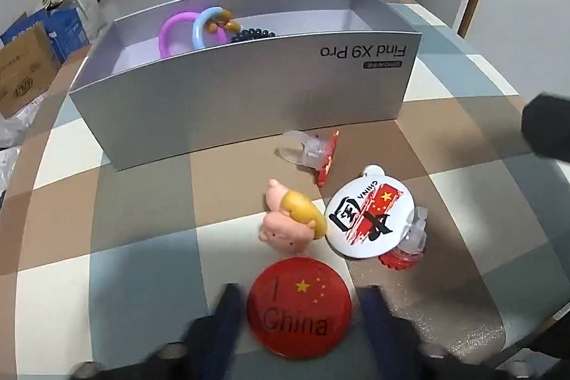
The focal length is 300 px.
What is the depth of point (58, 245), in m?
0.133
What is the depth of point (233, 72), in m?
0.128
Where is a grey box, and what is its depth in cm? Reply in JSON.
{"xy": [252, 96], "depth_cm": 14.3}
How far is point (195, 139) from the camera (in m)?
0.158
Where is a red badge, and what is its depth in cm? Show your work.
Position in the image: (299, 308)
Edges: (299, 256), (299, 360)
Size in the image = 360 - 256 = 104 px
Actual size ≈ 4.2 cm
Distance = focal length · actual size / size in the image = 300 · 4.2 / 104 = 12.1 cm
